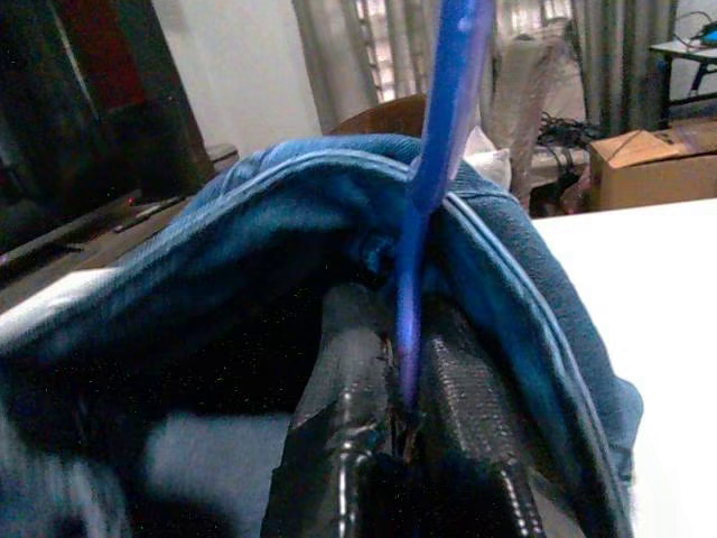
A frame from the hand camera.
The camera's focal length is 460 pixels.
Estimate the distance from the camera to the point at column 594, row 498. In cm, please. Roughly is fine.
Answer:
Approx. 7 centimetres.
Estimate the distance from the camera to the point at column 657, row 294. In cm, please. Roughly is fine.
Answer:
Approx. 42 centimetres.
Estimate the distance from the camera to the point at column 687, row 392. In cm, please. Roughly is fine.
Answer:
Approx. 31 centimetres.
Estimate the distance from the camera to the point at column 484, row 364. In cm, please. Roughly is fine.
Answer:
Approx. 7 centimetres.
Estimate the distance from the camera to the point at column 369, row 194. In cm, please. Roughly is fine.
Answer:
Approx. 9 centimetres.
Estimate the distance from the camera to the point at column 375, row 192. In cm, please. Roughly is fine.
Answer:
Approx. 9 centimetres.
